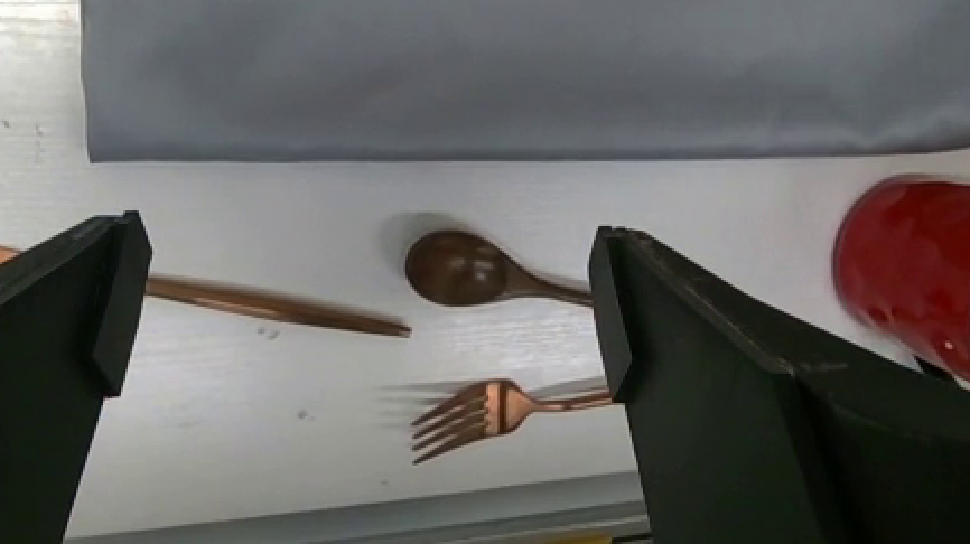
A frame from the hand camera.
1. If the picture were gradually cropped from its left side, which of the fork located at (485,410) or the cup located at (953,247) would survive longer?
The cup
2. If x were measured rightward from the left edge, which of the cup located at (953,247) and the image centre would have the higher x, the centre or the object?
The object
